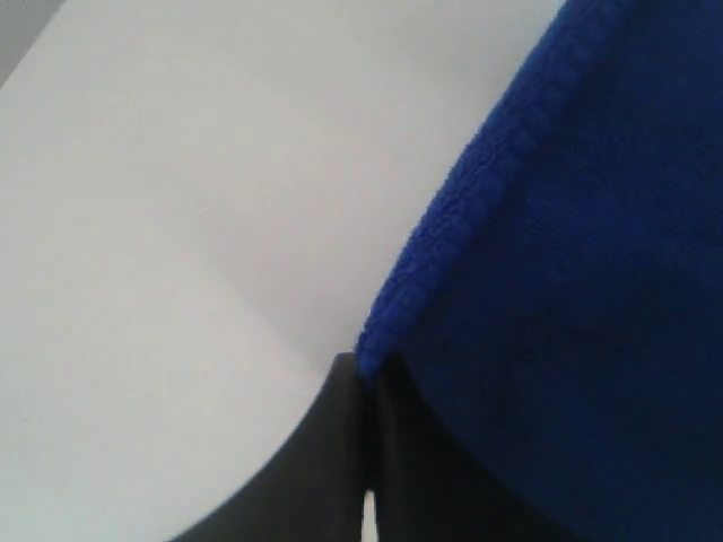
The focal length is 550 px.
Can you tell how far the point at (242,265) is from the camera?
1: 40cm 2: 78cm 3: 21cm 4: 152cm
3
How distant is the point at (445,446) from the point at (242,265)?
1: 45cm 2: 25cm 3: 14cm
3
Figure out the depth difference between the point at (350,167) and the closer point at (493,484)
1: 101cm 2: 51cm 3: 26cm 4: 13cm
4
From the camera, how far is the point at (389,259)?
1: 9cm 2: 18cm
2
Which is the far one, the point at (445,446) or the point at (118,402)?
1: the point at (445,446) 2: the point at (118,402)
2
